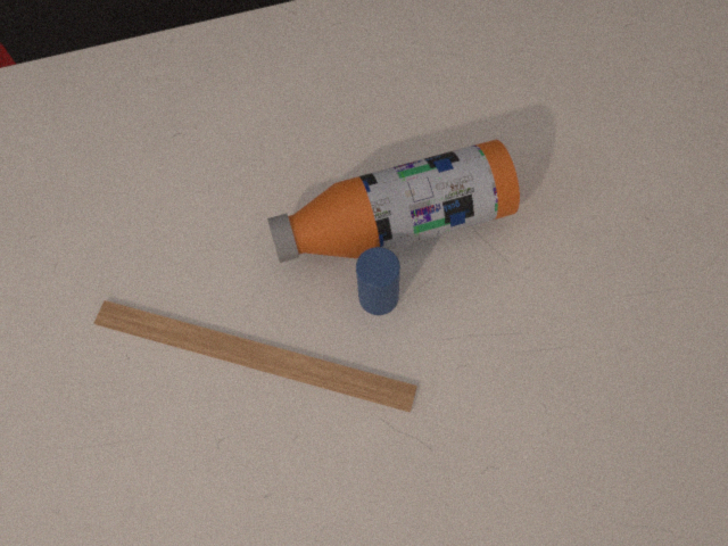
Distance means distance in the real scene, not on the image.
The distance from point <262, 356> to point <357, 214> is 10.9 centimetres.
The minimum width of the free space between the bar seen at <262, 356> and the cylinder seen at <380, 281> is 3.9 centimetres.
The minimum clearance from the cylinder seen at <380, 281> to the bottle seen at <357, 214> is 0.9 centimetres.
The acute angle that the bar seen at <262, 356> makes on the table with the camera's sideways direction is 16 deg.
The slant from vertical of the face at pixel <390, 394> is 90 deg.
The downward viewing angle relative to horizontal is 66 deg.
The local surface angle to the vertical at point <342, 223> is 53 deg.
